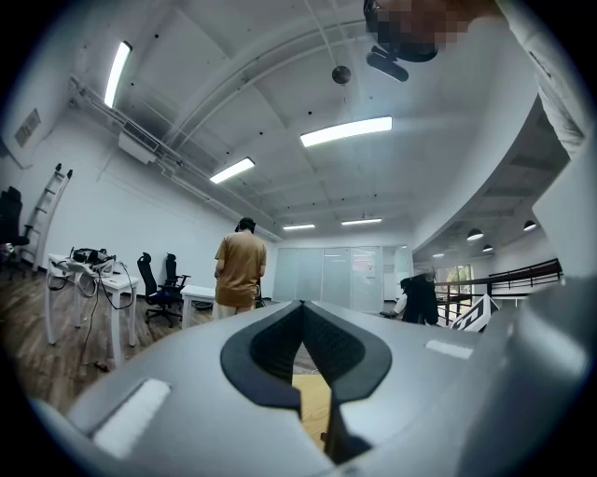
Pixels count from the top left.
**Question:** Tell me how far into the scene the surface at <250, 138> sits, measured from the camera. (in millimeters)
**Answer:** roughly 2036 mm

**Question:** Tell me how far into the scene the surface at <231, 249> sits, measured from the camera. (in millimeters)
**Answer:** roughly 1066 mm

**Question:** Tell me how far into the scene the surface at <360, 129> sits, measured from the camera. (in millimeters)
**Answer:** roughly 1351 mm

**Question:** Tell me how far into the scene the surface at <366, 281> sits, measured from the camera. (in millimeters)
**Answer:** roughly 3524 mm

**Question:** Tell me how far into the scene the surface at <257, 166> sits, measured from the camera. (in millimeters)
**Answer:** roughly 2647 mm

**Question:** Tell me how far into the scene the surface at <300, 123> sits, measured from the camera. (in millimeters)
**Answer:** roughly 1793 mm

